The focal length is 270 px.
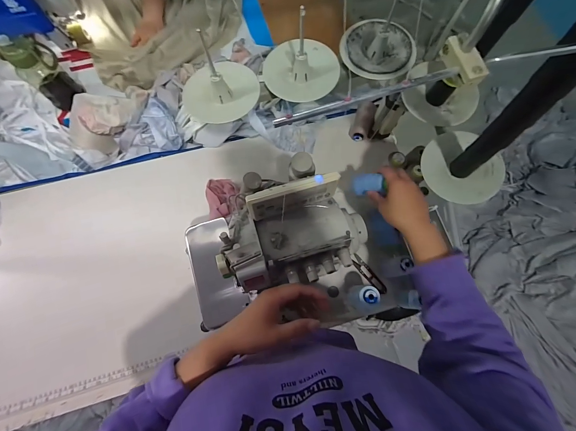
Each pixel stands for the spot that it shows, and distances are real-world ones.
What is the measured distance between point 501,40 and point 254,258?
17.79 inches

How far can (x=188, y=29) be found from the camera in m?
0.868

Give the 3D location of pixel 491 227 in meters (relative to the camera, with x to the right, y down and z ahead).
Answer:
(1.112, 0.064, 1.482)

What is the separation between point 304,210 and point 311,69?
0.236m

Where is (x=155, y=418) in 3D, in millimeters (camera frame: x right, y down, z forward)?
(-151, 232, 310)

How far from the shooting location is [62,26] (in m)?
0.824

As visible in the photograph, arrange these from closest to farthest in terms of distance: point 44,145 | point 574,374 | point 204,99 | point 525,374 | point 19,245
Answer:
point 525,374
point 204,99
point 19,245
point 44,145
point 574,374

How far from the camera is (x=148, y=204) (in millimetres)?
792

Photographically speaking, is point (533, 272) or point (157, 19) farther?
point (533, 272)

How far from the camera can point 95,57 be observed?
0.882m

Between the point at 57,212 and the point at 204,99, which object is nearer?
the point at 204,99

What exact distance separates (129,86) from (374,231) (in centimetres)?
81.6

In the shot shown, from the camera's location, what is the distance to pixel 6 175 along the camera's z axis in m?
0.728

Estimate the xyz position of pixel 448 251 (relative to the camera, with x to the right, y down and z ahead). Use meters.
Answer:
(0.242, 0.054, 0.411)

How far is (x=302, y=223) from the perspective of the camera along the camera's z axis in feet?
1.592

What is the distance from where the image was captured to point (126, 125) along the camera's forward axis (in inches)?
30.49

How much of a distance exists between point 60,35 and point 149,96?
0.301 m

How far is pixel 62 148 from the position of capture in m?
0.793

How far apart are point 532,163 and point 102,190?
2079 mm

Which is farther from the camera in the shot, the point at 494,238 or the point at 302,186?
the point at 494,238

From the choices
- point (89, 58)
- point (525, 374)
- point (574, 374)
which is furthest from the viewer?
point (574, 374)

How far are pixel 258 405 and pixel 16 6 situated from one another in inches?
39.60

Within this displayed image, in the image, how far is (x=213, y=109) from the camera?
438mm
